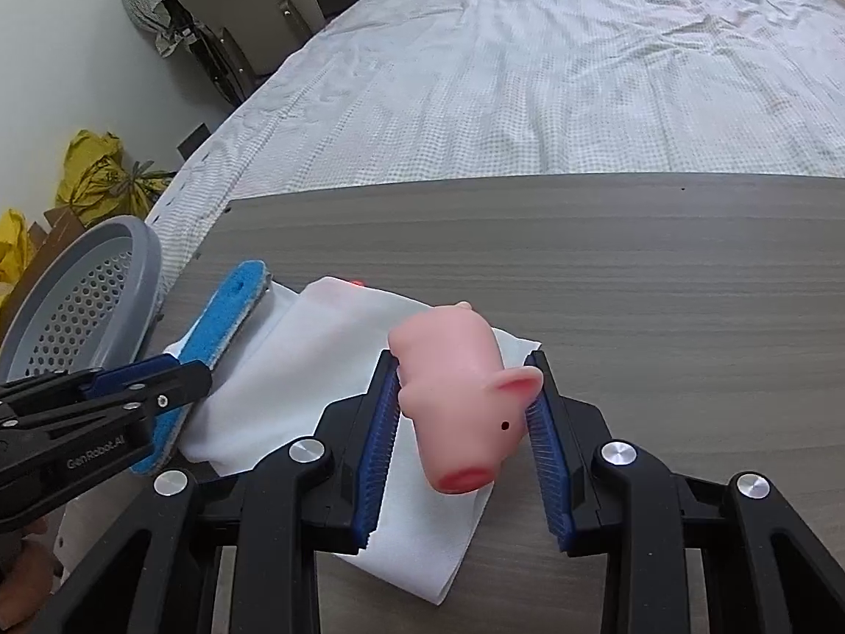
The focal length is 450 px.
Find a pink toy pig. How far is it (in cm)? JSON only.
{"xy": [464, 403], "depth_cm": 9.8}
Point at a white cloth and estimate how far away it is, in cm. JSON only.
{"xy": [309, 350], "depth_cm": 19.2}
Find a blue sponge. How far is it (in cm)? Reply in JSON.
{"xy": [247, 283], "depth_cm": 22.9}
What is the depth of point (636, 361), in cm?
16.5
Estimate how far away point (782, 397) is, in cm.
13.5
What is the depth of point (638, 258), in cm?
19.7
